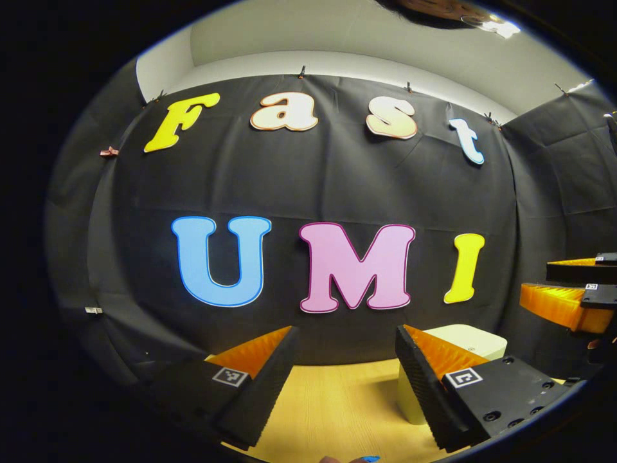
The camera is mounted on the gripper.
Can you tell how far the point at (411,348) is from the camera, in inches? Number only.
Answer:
3.7
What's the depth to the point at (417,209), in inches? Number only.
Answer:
23.8
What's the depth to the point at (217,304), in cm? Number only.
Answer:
56.0
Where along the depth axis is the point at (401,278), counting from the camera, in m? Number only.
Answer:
0.578
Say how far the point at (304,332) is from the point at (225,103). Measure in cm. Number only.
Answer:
100.0
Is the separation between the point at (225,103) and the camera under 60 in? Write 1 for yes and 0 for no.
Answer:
1
